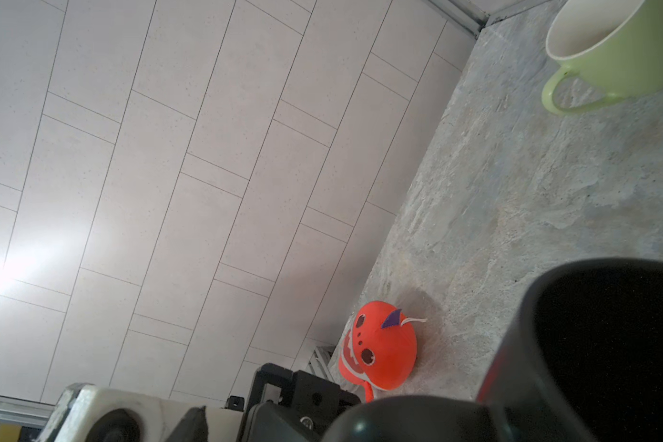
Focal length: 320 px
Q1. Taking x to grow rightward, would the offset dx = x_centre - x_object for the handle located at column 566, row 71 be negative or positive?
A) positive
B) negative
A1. B

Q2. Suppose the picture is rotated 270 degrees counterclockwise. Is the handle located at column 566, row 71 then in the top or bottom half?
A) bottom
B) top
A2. A

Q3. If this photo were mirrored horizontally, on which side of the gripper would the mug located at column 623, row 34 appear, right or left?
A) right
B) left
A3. B

